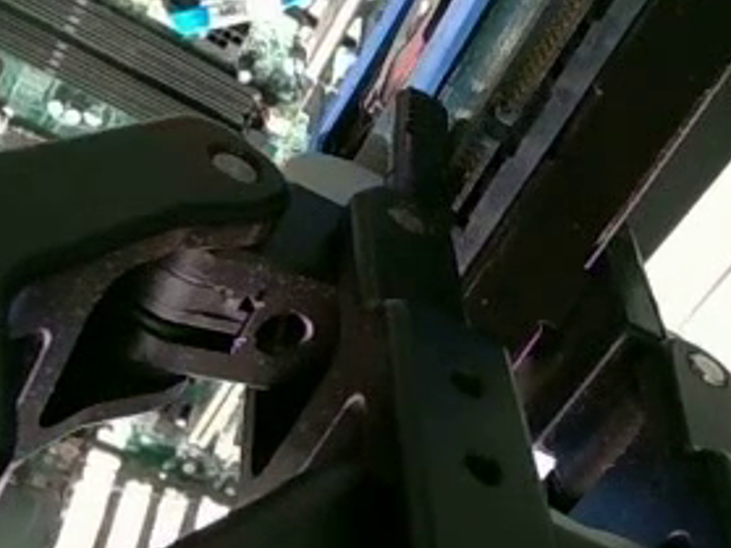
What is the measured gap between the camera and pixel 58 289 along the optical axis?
91 millimetres

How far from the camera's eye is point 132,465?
531mm

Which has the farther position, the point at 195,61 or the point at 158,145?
the point at 195,61

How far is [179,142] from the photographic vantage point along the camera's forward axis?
4.34 inches

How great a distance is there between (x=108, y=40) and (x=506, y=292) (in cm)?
31.0

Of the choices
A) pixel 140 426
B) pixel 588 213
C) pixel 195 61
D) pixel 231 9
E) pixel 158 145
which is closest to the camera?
pixel 158 145

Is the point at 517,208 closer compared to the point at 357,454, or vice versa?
the point at 357,454

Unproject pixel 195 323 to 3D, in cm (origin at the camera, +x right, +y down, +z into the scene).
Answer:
(-1.8, 0.5, 11.4)

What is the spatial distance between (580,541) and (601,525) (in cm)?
3.0

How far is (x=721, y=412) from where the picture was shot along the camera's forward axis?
0.12 m

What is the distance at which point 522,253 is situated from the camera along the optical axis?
137 mm

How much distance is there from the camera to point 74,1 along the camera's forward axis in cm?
40.1

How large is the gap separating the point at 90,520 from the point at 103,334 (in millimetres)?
414

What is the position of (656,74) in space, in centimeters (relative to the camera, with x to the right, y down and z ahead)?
(3.5, -2.4, 12.3)

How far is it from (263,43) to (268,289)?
1.029 ft

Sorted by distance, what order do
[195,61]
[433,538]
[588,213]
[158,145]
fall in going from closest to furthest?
[433,538]
[158,145]
[588,213]
[195,61]

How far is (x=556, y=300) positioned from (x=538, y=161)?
1.9 cm

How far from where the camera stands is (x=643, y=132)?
0.13 meters

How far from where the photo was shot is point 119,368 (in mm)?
110

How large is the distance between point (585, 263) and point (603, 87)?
25 millimetres

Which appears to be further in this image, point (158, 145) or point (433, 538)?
point (158, 145)

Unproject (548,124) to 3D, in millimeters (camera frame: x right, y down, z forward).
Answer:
(24, -19, 133)

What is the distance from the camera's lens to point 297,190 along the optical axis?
0.12 m
